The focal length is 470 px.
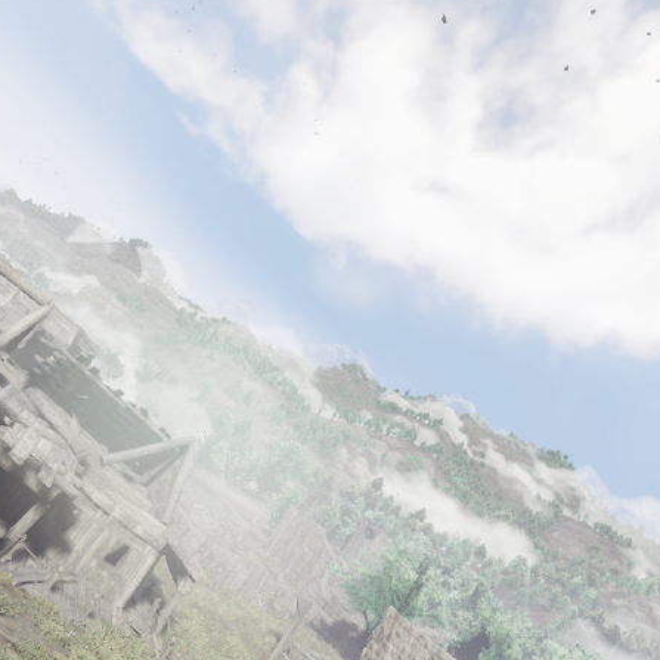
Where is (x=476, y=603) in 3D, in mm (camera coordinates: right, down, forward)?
(21058, 39693, 71673)

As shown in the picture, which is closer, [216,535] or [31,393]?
[31,393]

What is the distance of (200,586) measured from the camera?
27.9 m

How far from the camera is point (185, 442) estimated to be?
22912 millimetres

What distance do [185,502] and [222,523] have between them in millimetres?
4823

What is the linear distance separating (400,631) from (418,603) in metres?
15.1

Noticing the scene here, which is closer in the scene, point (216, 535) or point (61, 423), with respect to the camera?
point (61, 423)

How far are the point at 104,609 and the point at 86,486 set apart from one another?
4.08m

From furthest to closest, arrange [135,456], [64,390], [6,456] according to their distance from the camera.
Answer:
[64,390] > [135,456] > [6,456]

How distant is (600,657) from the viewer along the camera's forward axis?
44.9m

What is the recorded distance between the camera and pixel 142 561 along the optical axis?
1826 cm

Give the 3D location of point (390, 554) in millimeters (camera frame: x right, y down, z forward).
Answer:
(4580, 17410, 37856)

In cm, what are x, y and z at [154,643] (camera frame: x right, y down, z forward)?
(-662, 1165, 1798)

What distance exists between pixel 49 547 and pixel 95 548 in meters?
1.52

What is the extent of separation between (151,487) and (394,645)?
44.7ft

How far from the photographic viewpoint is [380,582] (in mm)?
37156

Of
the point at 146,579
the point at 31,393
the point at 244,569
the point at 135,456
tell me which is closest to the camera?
the point at 31,393

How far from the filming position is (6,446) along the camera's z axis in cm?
1428

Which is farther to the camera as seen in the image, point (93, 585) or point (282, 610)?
point (282, 610)

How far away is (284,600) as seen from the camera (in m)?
43.8

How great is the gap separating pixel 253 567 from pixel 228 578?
7949mm

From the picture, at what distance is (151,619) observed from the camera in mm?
19743

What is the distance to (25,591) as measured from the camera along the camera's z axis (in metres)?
14.4
